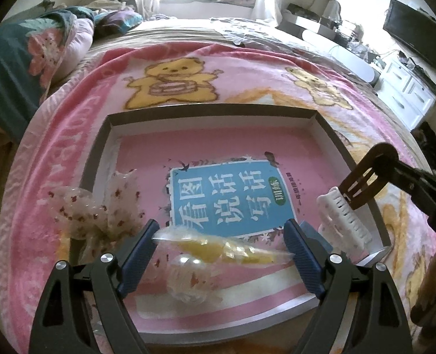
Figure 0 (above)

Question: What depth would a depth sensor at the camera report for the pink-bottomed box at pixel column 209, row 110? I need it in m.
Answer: 0.213 m

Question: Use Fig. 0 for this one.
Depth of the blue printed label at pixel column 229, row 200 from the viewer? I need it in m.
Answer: 0.172 m

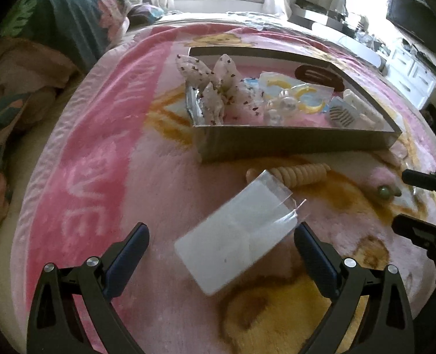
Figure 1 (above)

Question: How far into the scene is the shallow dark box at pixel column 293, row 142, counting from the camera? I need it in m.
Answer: 0.142 m

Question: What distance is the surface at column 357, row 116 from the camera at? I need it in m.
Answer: 0.164 m

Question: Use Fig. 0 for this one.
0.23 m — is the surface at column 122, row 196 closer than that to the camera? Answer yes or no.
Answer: Yes

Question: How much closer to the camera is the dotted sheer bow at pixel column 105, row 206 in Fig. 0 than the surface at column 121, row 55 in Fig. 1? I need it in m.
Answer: 0.174 m

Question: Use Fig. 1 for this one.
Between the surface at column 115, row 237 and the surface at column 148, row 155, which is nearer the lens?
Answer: The surface at column 115, row 237

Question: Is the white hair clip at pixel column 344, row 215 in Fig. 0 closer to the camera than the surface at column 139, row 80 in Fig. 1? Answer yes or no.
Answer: Yes

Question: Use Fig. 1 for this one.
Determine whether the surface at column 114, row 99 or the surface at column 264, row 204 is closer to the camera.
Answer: The surface at column 264, row 204

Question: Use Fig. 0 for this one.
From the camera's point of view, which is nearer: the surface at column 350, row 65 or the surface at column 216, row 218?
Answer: The surface at column 216, row 218

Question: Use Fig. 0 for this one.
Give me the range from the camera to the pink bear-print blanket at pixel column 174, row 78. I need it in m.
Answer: 0.307 m

